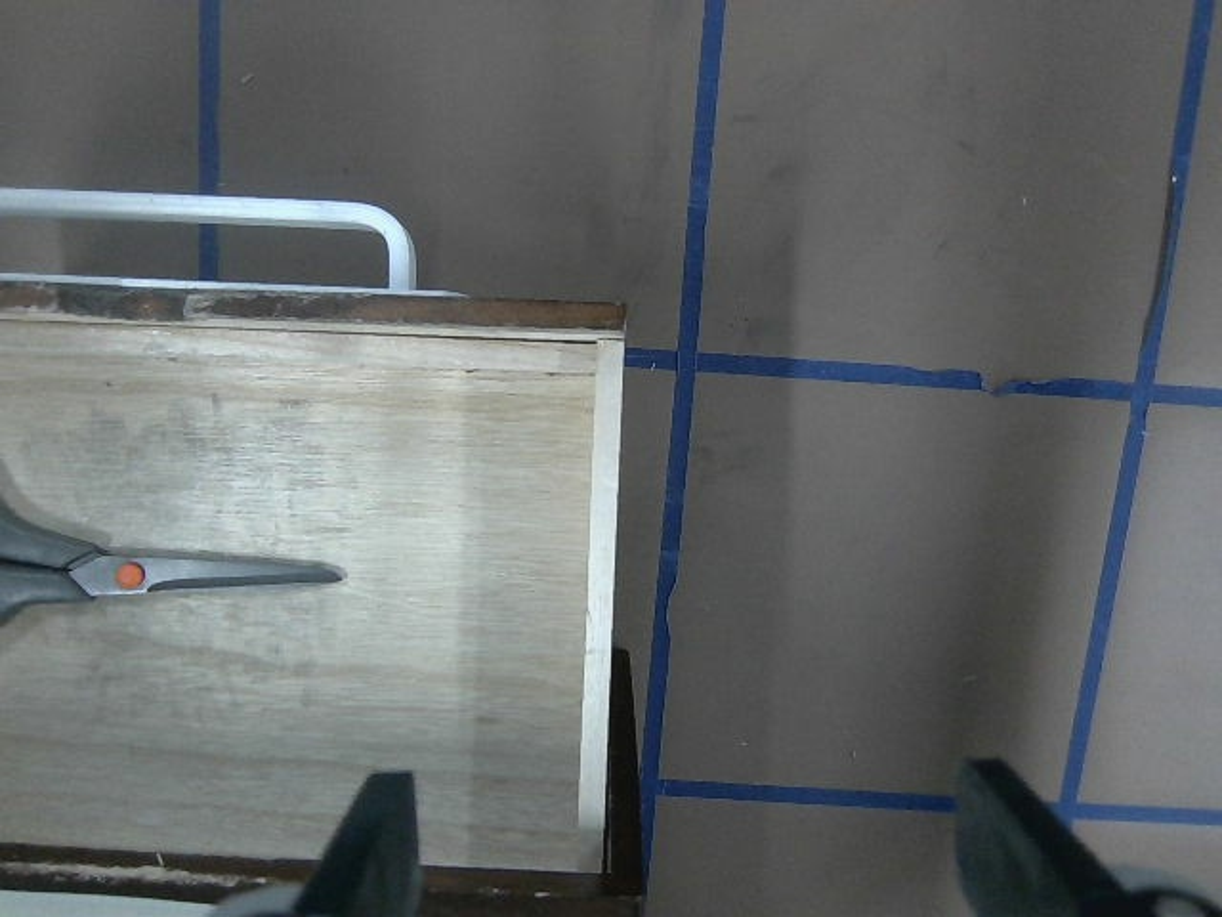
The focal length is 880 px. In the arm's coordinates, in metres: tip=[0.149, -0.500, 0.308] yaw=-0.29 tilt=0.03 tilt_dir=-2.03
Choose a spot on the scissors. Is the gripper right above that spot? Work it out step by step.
Scissors: pixel (44, 564)
Going straight down, the gripper lands at: (642, 497)
Error right in the picture ~ -0.238 m
Error up in the picture ~ -0.001 m
Picture right, in the arm's axes = (cos(yaw), sin(yaw)) = (cos(-0.29), sin(-0.29)) = (0.958, -0.286)
Picture up, in the arm's axes = (-sin(yaw), cos(yaw)) = (0.286, 0.958)
Move = error right * picture right + error up * picture up = -0.238 * (0.958, -0.286) + (-0.001) * (0.286, 0.958) = (-0.228, 0.067) m
Target = tip + move = (0.149, -0.500) + (-0.228, 0.067) = (-0.079, -0.433) m
Distance to move = sqrt((-0.228)**2 + 0.067**2) = 0.238 m
Lined up (within 0.02 m)? 0.238 >= 0.02, so no
